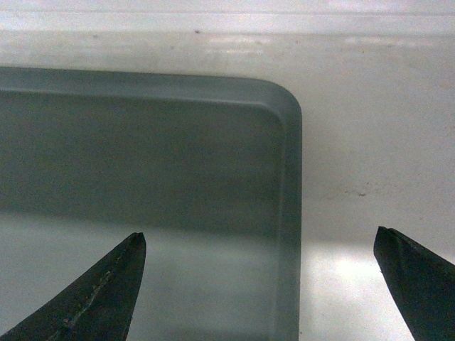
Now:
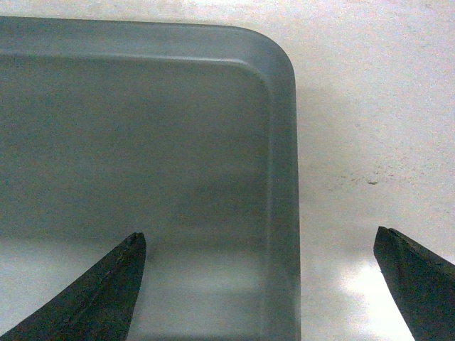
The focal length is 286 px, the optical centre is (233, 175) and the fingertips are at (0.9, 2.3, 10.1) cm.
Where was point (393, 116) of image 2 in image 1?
[380, 145]
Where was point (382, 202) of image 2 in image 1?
[370, 210]
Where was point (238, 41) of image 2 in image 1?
[260, 90]
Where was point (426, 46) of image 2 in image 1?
[410, 94]
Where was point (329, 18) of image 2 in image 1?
[333, 74]
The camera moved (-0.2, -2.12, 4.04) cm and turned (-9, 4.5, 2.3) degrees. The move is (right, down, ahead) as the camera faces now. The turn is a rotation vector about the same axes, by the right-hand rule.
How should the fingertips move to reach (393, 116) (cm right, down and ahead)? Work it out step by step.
Match in image 1: (380, 145)
Lens distortion: small
Corrected for the turn = (380, 145) rotated by (9, -4.5, -2.3) degrees = (354, 95)
Disparity in x = 354 - 393 = -39 px
Pixels from centre = 354 - 233 = 121 px
Depth = (focal length * move right - pixels from centre * move ahead) / disparity = (286 * (-0.2) - 121 * 4.04) / (-39) = (-57.2 - 488.84) / (-39) = -546.04 / (-39) = 14.0 cm
Right of the camera = (x - centre x) * depth / focal length = (393 - 233) * 14.0 / 286 = 7.8 cm
Down from the camera = (y - centre y) * depth / focal length = (116 - 175) * 14.0 / 286 = -2.9 cm
Offset = (right, down, depth) - fingertips = (7.8, -2.9, 14.0) - (0.9, 2.3, 10.1) = (6.9, -5.2, 3.9) cm
If I closed now, would that point be between the fingertips? no
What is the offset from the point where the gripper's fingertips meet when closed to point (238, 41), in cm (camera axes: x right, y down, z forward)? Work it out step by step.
Match in image 1: (260, 90)
Lens distortion: small
Corrected for the turn = (260, 90) rotated by (9, -4.5, -2.3) degrees = (234, 38)
Disparity in x = 234 - 238 = -4 px, too small to triangulate
Depth: about 14.8 cm
Right of the camera = (x - centre x) * depth / focal length = (238 - 233) * 14.8 / 286 = 0.3 cm
Down from the camera = (y - centre y) * depth / focal length = (41 - 175) * 14.8 / 286 = -6.9 cm
Offset = (right, down, depth) - fingertips = (0.3, -6.9, 14.8) - (0.9, 2.3, 10.1) = (-0.6, -9.2, 4.7) cm
If I closed now, would that point be between the fingertips? no
